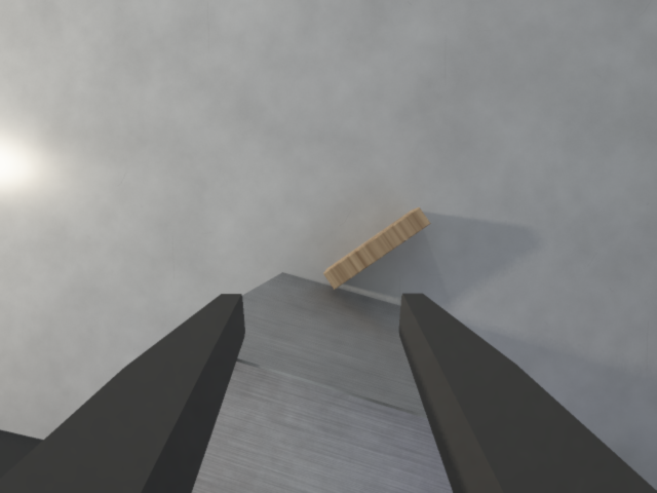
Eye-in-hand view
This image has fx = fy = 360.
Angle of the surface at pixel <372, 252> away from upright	90 degrees
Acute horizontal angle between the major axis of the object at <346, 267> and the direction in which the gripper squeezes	35 degrees
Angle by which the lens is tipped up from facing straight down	5 degrees
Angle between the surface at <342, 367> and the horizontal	90 degrees
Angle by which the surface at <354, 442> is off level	0 degrees
